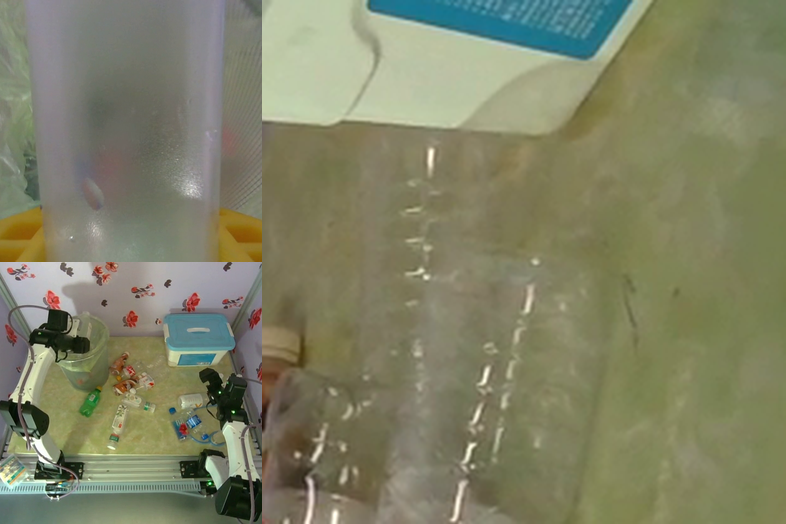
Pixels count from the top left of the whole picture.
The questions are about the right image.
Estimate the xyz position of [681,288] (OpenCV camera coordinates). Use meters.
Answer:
(0.054, 0.008, 0.346)

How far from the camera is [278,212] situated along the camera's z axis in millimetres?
606

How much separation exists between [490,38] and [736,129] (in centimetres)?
8.9

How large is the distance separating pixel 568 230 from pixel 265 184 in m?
0.300

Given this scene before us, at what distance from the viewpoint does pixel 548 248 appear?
403mm

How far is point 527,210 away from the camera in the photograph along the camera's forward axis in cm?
41.5

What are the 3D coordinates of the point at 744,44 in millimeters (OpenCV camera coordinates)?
(74, -74, 331)

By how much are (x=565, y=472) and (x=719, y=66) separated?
162mm

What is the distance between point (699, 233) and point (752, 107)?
46 mm

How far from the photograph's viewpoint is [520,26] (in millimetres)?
333

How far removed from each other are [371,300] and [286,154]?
152 mm

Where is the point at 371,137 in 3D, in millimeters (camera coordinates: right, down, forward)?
(-82, -68, 524)

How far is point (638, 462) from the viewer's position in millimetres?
357

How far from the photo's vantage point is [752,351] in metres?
0.321

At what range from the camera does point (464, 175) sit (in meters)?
0.452

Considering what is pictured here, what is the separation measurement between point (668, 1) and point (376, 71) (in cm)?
11.5

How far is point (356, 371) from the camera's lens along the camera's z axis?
1.680 feet

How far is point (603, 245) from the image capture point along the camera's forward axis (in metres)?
0.378
